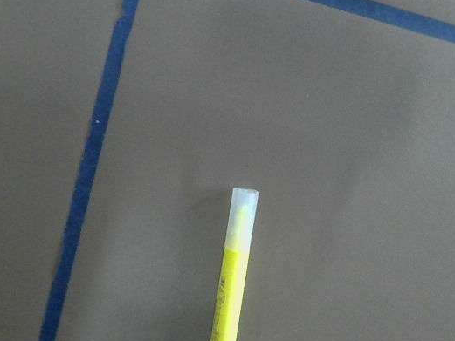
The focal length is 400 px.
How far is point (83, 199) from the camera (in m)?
0.243
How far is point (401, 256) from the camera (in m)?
0.257
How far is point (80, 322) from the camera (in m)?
0.252
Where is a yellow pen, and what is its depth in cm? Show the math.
Position in the image: (244, 197)
Opposite edges: (221, 272), (244, 275)
Size in the image = √((244 − 221)² + (275 − 272)²) = 23 px
Physical size ≈ 1.4 cm
Depth = focal length × physical size ÷ size in the image = 400 × 1.4 ÷ 23 = 24.3 cm
